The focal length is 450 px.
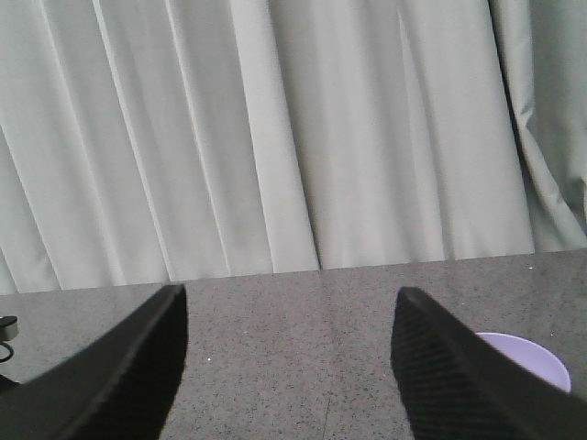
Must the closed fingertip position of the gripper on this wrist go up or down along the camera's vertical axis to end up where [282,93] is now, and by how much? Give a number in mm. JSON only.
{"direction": "up", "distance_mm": 221}

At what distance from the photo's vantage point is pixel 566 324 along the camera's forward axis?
58.9 centimetres

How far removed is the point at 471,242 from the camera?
0.815 meters

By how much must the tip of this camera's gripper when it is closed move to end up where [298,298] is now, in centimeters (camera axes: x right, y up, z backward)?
(0.8, -13.3, -66.7)

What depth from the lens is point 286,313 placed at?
2.459 feet

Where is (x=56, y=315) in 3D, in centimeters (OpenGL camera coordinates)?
(-47.8, -22.3, -91.7)

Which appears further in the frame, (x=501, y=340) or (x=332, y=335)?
(x=332, y=335)

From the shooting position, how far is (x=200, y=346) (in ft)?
2.326

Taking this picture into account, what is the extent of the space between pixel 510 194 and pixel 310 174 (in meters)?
0.343

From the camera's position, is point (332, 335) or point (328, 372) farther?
point (332, 335)

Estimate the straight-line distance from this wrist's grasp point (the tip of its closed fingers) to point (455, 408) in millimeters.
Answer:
48

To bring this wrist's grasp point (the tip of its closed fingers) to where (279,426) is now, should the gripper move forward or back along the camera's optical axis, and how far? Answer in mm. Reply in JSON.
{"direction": "forward", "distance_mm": 396}

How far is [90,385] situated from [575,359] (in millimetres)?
596

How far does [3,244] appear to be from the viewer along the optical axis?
3.321 feet

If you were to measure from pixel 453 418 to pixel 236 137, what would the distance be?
2.561 ft

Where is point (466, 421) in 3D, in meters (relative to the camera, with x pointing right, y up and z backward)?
(0.029, -0.037, -0.078)

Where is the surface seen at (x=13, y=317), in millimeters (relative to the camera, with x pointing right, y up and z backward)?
(-373, -150, -605)

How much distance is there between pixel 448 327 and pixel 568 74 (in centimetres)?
78.3

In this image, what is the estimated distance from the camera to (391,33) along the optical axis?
0.735m

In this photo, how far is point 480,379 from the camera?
76mm

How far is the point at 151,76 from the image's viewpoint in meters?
0.818

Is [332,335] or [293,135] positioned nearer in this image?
[332,335]

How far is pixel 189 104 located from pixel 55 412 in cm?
78.2

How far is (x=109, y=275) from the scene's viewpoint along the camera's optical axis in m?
1.007

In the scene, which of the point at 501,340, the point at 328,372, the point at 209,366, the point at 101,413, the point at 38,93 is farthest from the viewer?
the point at 38,93

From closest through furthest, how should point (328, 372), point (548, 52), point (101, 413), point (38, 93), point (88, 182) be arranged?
point (101, 413) < point (328, 372) < point (548, 52) < point (38, 93) < point (88, 182)

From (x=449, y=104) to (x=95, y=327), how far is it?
2.433 feet
